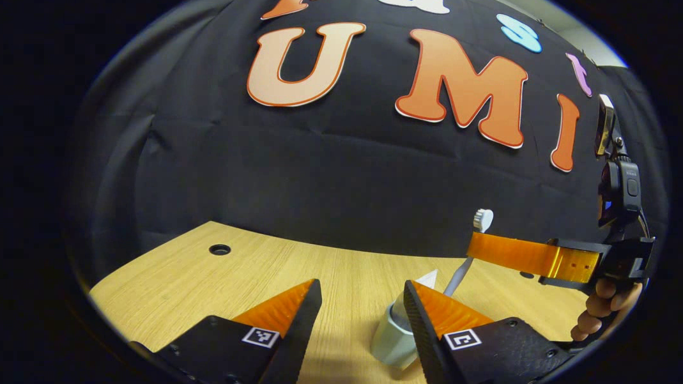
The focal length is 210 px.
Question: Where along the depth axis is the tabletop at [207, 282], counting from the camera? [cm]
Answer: 29.4 cm

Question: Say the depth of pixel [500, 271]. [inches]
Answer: 17.0 in

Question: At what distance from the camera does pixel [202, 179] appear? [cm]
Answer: 52.0 cm

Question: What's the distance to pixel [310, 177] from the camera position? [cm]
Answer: 49.4 cm

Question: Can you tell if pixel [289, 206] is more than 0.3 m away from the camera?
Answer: Yes

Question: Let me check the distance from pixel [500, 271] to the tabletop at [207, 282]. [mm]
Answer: 749 mm

